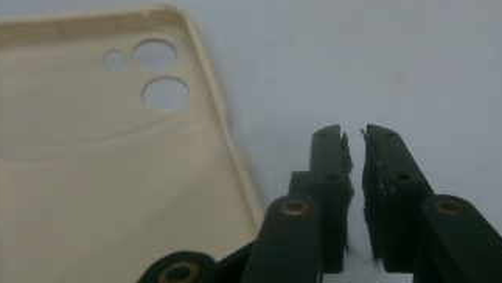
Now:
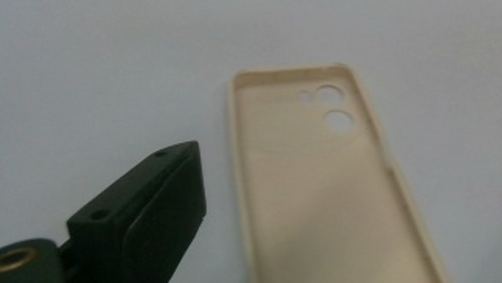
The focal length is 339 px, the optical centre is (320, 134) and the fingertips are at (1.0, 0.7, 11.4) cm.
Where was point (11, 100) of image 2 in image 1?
out of view
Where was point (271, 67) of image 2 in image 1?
[56, 14]
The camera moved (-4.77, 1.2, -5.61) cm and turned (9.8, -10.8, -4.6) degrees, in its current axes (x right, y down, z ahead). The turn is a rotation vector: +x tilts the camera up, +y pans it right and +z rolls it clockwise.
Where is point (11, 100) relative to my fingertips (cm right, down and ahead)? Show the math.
In image 1: out of view, so can't triangulate
Depth ≈ 18.5 cm
Right of the camera ≈ -17.1 cm
Down from the camera ≈ -1.9 cm
From the fingertips = (right, down, depth) − fingertips = (-17.1, -1.9, 18.5) − (1.0, 0.7, 11.4) = (-18.1, -2.6, 7.1) cm
Would the fingertips close on that exact spot? no
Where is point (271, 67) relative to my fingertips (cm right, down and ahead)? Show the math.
In image 1: (56, 14)
Lens distortion: small
Without the rotation = (56, 14) rotated by (-9.8, 10.8, 4.6) degrees = (162, 70)
Shift in x = 162 − 271 = -109 px
Pixels from centre = 162 − 320 = -158 px
Depth = (focal length × move right − pixels from centre × move ahead) / shift = (339 × (-4.77) − (-158) × (-5.61)) / (-109) = (-1617.03 − 886.38) / (-109) = -2503.41 / (-109) = 23.0 cm
Right of the camera = (x − centre x) × depth / focal length = (271 − 320) × 23.0 / 339 = -3.3 cm
Down from the camera = (y − centre y) × depth / focal length = (67 − 134) × 23.0 / 339 = -4.5 cm
From the fingertips = (right, down, depth) − fingertips = (-3.3, -4.5, 23.0) − (1.0, 0.7, 11.4) = (-4.3, -5.2, 11.6) cm
Would the fingertips close on that exact spot? no
